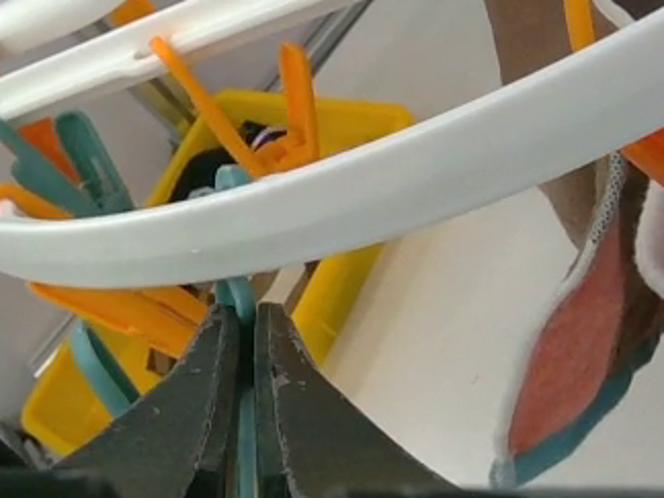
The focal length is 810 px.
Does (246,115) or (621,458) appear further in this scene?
(246,115)

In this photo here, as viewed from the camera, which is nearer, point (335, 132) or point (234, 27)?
point (234, 27)

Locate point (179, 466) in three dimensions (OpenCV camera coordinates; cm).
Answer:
(-1.5, 2.1, 7.6)

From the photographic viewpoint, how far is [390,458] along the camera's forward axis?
0.082m

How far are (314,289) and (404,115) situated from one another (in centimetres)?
16.3

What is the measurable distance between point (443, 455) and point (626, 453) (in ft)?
0.384

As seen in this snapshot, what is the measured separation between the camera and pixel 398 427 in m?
0.585

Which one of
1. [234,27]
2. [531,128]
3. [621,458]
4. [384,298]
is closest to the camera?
[531,128]

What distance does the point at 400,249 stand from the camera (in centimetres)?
66.3

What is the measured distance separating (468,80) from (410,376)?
276 millimetres

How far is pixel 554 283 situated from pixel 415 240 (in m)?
0.126

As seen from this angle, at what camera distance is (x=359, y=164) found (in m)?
0.116

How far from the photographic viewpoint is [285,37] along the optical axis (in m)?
0.878

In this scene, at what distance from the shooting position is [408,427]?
0.581 meters

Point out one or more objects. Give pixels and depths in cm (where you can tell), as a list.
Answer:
- teal clip [238,292]: 14.3 cm
- ring [435,162]

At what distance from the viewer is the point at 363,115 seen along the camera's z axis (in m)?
0.689

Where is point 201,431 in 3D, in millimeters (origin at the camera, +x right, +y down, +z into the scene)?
(-14, 20, 87)

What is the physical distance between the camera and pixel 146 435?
85mm
